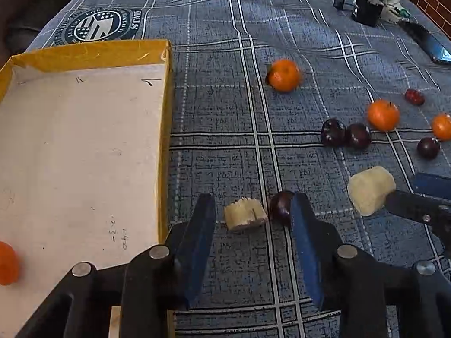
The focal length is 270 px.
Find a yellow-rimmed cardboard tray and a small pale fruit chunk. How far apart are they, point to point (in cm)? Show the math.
Yellow-rimmed cardboard tray: at (164, 118), depth ≈ 20.7 cm
Small pale fruit chunk: at (244, 216), depth ≈ 17.7 cm
Gap across the image ≈ 9.5 cm
Depth gap = 20.7 − 17.7 = 3.0 cm
Total distance = √(gap across the image² + depth gap²) = √(9.5² + 3.0²) = 10.0 cm
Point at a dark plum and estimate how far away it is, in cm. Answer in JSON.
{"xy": [281, 206], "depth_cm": 19.1}
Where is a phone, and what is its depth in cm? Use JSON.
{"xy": [434, 46], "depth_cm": 44.0}
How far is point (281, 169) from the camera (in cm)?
23.6
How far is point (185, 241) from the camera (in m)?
0.083
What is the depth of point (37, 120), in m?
0.222
